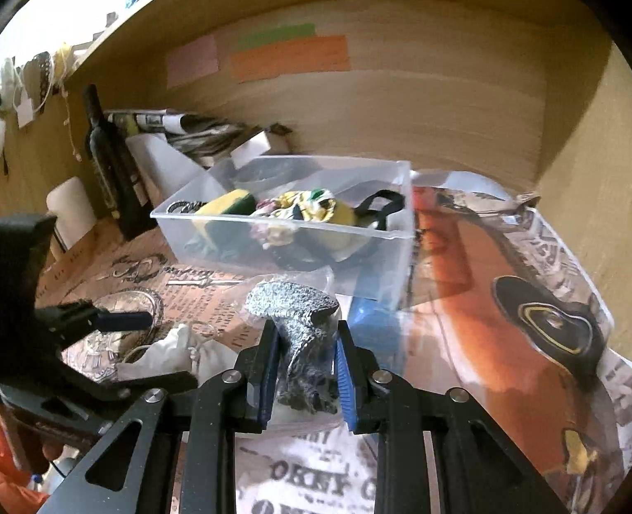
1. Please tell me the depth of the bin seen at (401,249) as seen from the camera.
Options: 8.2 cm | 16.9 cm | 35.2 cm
16.9 cm
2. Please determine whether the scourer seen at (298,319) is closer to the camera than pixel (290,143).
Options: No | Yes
Yes
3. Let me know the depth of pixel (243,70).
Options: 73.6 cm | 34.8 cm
34.8 cm
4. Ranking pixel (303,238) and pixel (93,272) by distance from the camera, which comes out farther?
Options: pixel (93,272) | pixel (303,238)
pixel (93,272)
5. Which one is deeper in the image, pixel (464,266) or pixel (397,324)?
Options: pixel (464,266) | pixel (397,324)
pixel (464,266)
